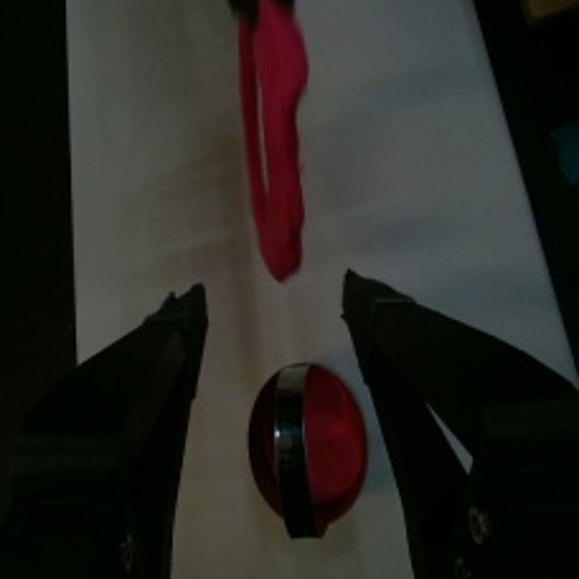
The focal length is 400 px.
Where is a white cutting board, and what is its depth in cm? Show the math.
Pixel: (412, 184)
Endpoints: (77, 259), (537, 245)
Size in the image = √((537 − 77)² + (259 − 245)²) = 460 px
Physical size ≈ 25.4 cm
Depth = focal length × physical size / size in the image = 400 × 25.4 / 460 = 22.1 cm
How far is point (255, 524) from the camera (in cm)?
19.7
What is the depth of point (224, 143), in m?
0.24
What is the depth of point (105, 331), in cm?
23.8
